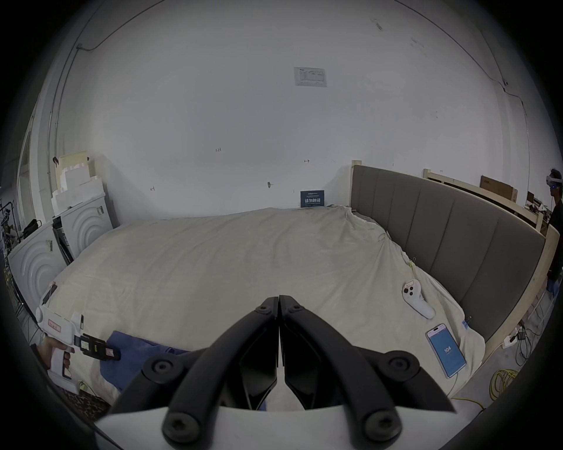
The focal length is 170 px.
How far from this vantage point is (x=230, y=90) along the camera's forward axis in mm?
867

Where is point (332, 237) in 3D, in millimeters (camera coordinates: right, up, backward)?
(225, -54, -715)

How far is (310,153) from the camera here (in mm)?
1081

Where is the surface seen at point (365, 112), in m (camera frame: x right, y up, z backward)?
(0.627, 0.844, -0.956)

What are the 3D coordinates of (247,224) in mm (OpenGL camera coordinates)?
(-194, 6, -932)

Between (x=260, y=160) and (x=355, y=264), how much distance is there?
90.0cm

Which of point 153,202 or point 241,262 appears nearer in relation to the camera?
point 241,262

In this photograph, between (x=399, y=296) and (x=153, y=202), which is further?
(x=153, y=202)

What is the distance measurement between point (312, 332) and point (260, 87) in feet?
4.232

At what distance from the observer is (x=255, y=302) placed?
1.416 ft

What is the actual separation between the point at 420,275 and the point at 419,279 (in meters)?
0.013

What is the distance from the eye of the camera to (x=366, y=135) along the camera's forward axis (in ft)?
3.375

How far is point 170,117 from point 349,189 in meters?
1.487

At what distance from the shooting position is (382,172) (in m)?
0.700

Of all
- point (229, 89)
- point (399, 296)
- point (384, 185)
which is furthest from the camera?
point (229, 89)

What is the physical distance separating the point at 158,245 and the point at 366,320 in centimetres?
94.5

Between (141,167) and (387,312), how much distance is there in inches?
69.15

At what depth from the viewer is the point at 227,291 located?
468 mm

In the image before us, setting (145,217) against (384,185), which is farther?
(145,217)

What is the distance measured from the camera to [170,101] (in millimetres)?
839

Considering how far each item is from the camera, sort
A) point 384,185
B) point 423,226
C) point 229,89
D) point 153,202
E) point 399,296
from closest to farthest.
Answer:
point 399,296, point 423,226, point 384,185, point 229,89, point 153,202

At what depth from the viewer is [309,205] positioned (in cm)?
122.8

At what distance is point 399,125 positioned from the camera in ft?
3.222
